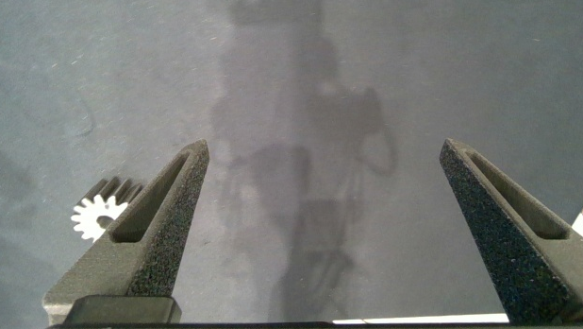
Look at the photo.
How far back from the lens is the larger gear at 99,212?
0.236 metres
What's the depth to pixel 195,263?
0.304 metres
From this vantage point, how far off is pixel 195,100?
0.232 metres
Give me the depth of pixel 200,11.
0.205 metres
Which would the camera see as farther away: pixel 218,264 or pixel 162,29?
pixel 218,264
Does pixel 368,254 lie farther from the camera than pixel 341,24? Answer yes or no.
yes
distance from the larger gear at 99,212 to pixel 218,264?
0.120 metres
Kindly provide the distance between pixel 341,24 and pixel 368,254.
0.221 metres
